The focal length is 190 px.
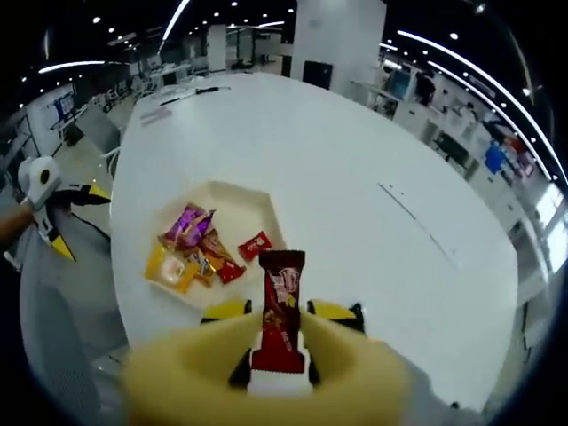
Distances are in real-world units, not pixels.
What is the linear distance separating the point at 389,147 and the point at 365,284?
0.519 meters

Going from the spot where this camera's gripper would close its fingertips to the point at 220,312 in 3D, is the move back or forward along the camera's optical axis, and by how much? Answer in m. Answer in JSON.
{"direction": "back", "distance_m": 0.053}

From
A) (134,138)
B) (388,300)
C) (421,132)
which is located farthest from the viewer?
(421,132)

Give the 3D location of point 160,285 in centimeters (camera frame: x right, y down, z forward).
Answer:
(-15.3, 8.6, 19.1)

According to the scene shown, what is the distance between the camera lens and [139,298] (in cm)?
20.0

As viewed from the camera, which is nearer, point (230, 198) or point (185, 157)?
point (230, 198)

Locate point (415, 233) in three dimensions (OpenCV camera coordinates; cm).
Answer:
(28.3, 3.3, 31.4)

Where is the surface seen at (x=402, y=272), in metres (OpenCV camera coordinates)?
(0.210, 0.092, 0.261)

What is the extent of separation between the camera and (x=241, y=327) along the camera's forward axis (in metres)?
0.067

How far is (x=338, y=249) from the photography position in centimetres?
28.3

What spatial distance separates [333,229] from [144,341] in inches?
13.69

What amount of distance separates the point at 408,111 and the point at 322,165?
202.1 cm

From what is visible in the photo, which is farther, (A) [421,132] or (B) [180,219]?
(A) [421,132]

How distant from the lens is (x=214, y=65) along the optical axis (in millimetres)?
4110

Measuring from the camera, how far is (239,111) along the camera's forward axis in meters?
0.609

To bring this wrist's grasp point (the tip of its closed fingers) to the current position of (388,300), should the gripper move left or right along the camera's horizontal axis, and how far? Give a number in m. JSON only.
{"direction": "right", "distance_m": 0.154}

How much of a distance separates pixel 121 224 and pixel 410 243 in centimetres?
57.2

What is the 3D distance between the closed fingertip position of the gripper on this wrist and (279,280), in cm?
2.6

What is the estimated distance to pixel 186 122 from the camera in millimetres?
541

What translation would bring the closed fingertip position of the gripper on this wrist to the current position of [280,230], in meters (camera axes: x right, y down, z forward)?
(-0.011, -0.039, 0.129)

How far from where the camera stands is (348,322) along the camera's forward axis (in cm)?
6.9

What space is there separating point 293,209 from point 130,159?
0.505 m

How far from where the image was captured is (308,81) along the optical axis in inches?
83.53

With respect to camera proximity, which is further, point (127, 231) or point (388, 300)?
point (127, 231)

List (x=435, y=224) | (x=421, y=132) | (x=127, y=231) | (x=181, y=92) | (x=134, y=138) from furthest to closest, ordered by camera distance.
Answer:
1. (x=421, y=132)
2. (x=181, y=92)
3. (x=134, y=138)
4. (x=435, y=224)
5. (x=127, y=231)

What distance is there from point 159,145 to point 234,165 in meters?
0.291

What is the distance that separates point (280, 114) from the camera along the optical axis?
60.0 centimetres
